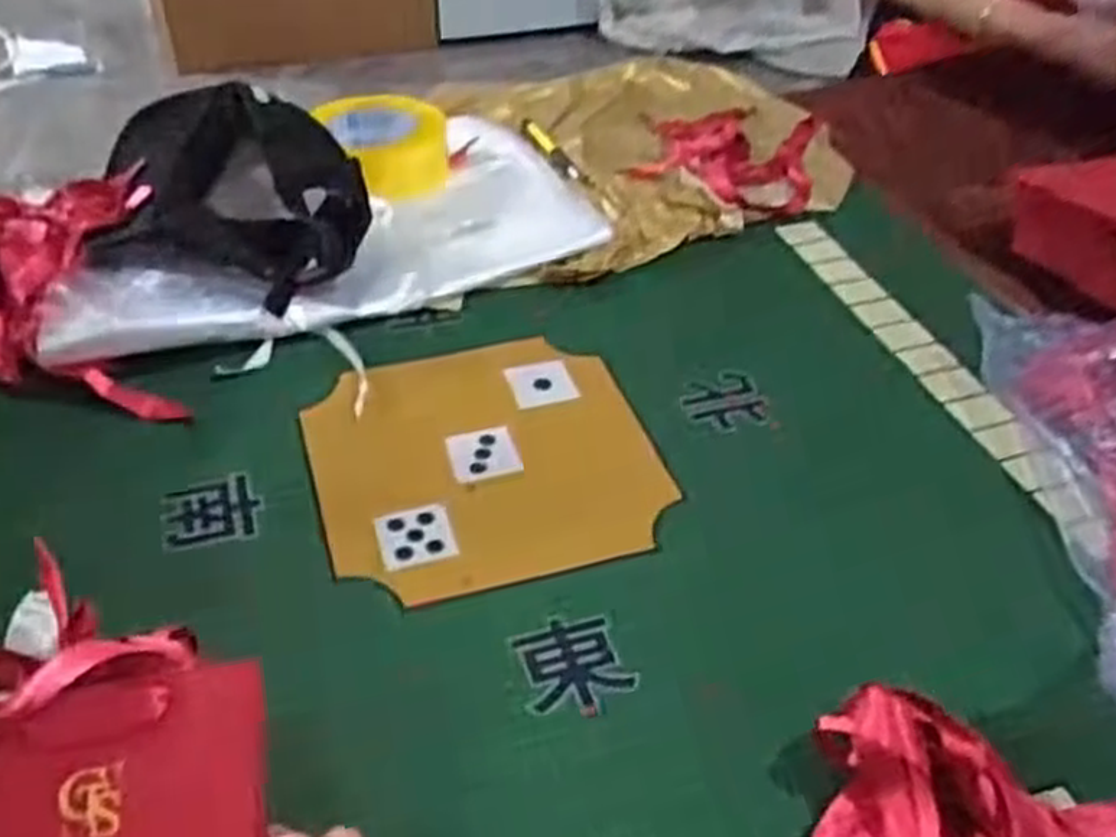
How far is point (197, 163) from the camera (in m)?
0.763
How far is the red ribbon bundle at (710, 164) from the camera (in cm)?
99.5
